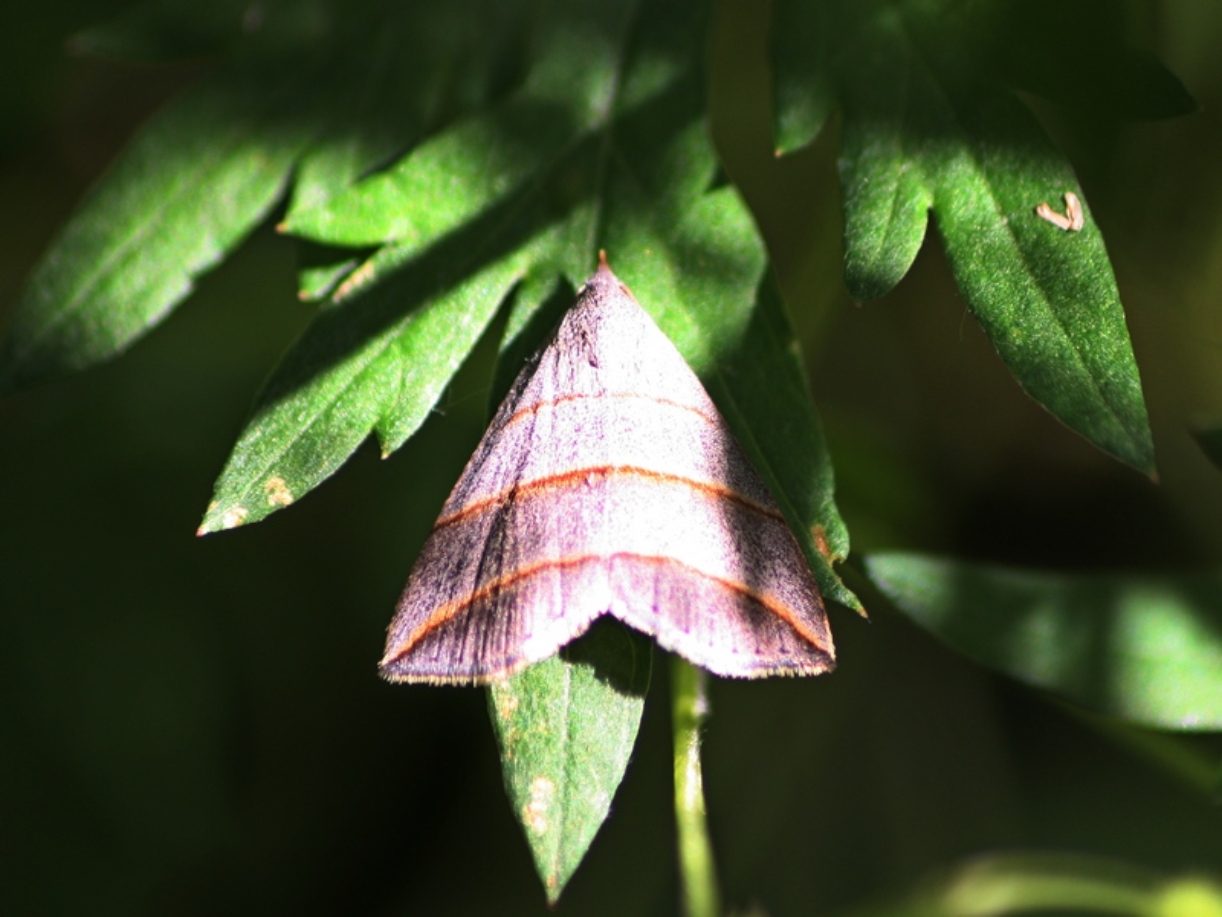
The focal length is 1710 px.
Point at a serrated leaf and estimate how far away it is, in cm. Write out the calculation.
Pixel: (352, 387)
Edge pixels: (202, 524), (510, 262)
Apparent size = √((510 − 202)² + (524 − 262)²) = 404 px
Physical size ≈ 1.3 cm
Distance = focal length × physical size ÷ apparent size = 1710 × 1.3 ÷ 404 = 5.5 cm
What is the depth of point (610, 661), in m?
0.052
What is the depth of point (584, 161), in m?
0.061
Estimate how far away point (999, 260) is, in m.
0.053
